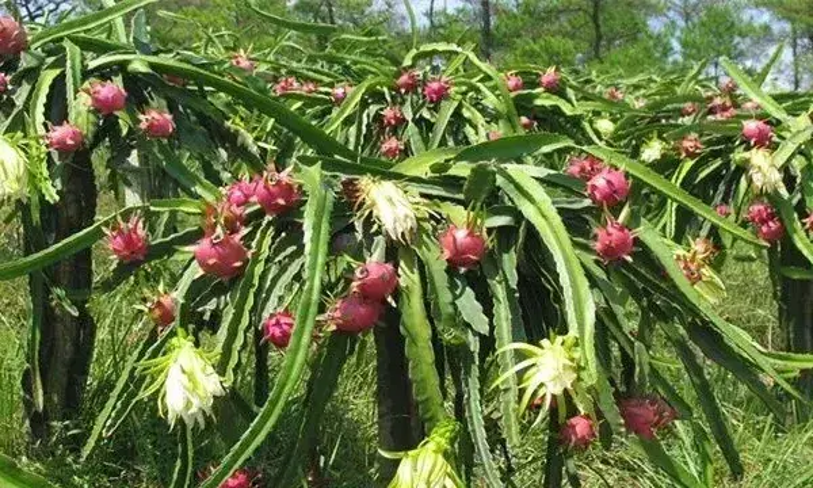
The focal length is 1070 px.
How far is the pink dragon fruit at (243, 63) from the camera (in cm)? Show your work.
Opposite edges: (232, 54), (254, 71)
True span ≈ 7.1 cm
Span in pixels = √((254 − 232)² + (71 − 54)²) = 28 px
Depth = focal length × true span ÷ span in pixels = 1070 × 7.1 ÷ 28 = 271.3 cm
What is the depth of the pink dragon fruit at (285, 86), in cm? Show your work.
Opposite edges: (273, 89), (300, 82)
True span ≈ 8.3 cm
Span in pixels = √((300 − 273)² + (89 − 82)²) = 28 px
Depth = focal length × true span ÷ span in pixels = 1070 × 8.3 ÷ 28 = 317.2 cm
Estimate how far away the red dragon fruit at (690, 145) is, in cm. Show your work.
Opposite edges: (677, 145), (703, 145)
True span ≈ 7.1 cm
Span in pixels = 703 − 677 = 26 px
Depth = focal length × true span ÷ span in pixels = 1070 × 7.1 ÷ 26 = 292.2 cm
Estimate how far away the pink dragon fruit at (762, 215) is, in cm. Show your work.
Opposite edges: (746, 214), (775, 214)
True span ≈ 7.5 cm
Span in pixels = 775 − 746 = 29 px
Depth = focal length × true span ÷ span in pixels = 1070 × 7.5 ÷ 29 = 276.7 cm
